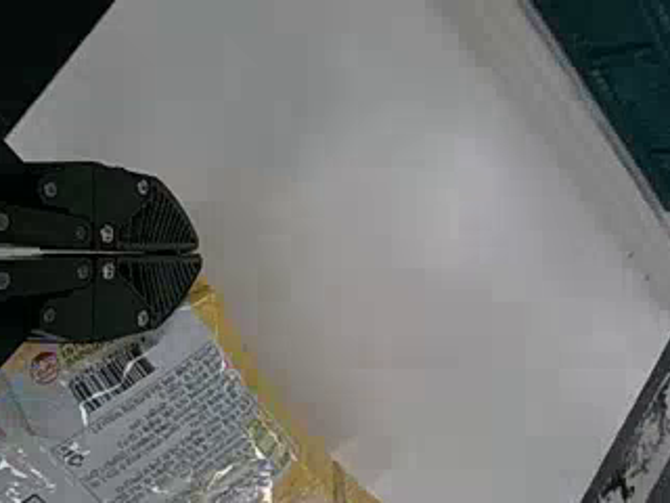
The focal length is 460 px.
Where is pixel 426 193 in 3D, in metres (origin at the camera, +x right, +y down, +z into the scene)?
(0.065, -0.041, 0.324)

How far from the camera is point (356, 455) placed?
1.109 ft

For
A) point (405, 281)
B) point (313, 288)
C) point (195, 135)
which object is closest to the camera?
point (195, 135)

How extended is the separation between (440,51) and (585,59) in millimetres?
135

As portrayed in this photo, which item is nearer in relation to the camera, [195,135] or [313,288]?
[195,135]

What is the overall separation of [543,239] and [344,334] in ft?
0.648

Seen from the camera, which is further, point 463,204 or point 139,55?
point 463,204

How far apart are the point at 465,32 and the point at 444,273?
17.1cm

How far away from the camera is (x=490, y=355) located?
38.2cm

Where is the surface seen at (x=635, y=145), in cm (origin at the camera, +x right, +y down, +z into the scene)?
(27.2, -9.6, 40.5)

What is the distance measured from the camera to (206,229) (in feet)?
0.857

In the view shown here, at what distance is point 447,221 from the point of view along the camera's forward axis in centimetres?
33.6

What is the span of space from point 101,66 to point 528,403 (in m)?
0.420

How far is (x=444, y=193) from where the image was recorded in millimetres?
330

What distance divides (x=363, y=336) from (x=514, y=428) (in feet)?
0.653

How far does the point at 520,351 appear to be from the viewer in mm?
397

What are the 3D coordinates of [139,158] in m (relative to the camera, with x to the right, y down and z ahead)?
(-0.102, -0.049, 0.238)

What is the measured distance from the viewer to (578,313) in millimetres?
425

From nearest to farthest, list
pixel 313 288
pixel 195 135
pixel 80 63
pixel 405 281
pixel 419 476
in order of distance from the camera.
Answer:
pixel 80 63 < pixel 195 135 < pixel 313 288 < pixel 405 281 < pixel 419 476

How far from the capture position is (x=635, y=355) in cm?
48.2

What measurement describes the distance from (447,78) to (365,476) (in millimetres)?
298

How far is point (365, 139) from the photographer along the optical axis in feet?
0.966

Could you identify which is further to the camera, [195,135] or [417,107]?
[417,107]
